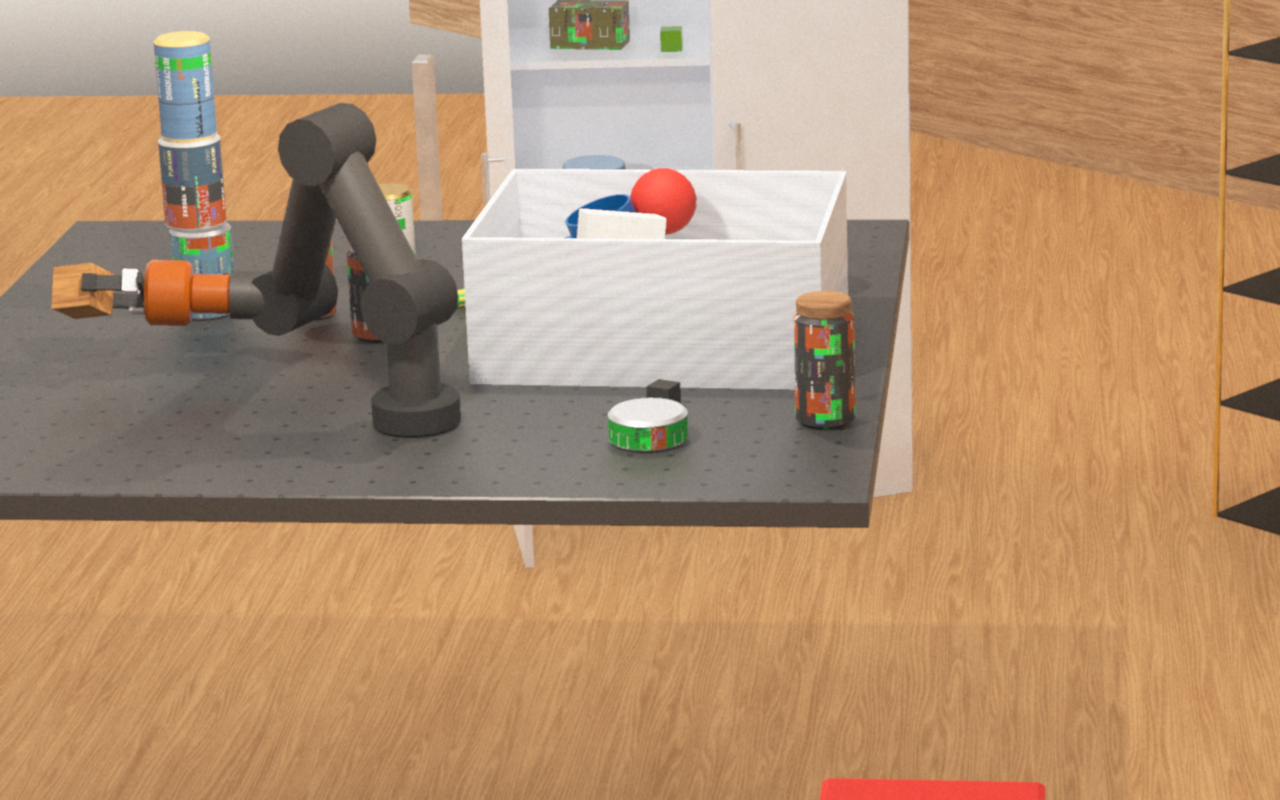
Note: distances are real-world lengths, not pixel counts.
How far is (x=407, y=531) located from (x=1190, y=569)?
4.280ft

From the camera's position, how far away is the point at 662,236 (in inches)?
147.59

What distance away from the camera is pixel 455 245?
4.276 meters

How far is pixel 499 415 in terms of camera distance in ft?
11.920

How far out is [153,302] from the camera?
377.2cm

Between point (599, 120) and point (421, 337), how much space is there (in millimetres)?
2253

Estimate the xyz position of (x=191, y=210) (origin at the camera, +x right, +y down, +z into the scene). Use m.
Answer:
(-0.536, -0.227, 3.961)

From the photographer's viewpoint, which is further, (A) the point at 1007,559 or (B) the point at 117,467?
(A) the point at 1007,559

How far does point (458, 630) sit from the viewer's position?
16.949ft

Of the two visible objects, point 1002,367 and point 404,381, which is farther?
point 1002,367

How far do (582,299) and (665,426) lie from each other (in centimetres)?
25.7

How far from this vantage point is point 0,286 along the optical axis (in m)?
7.040

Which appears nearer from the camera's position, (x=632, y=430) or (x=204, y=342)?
(x=632, y=430)

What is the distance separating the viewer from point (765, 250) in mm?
3636

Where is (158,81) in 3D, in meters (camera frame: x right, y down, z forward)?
(-0.571, -0.378, 3.927)

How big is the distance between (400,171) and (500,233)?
13.113ft

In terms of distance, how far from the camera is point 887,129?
545.4 cm

